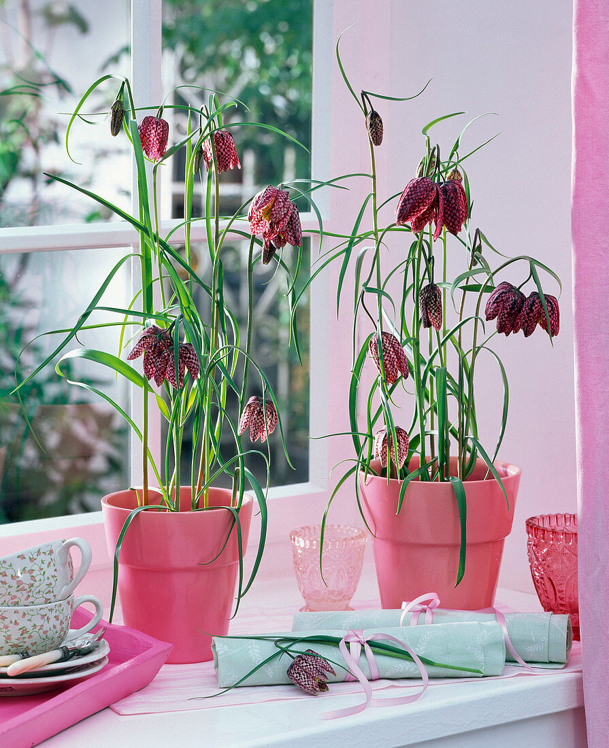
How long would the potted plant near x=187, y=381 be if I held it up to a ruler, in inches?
I'd say 18.1 in.
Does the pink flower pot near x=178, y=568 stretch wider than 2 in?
Yep.
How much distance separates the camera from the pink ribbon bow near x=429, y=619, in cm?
It's roughly 108.4 cm from the lens.
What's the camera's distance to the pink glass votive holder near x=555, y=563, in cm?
Looks like 112.6 cm.
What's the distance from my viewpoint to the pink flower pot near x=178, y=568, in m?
Around 1.067 m.
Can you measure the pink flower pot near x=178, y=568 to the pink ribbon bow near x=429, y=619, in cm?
Somewhere around 21.3 cm.
